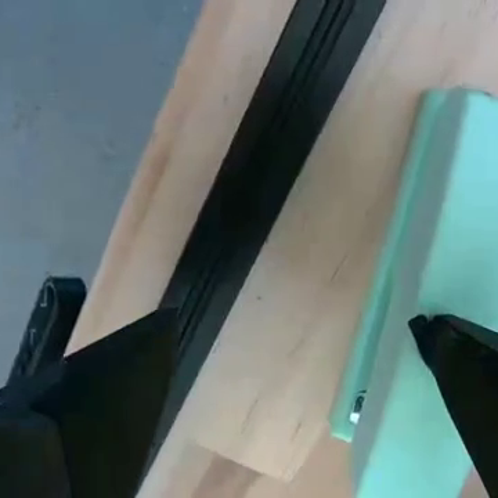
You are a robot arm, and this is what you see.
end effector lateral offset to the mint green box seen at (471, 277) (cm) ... right 3.6
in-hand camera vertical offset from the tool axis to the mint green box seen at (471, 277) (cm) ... up 1.6
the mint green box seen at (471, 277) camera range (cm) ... 10.0
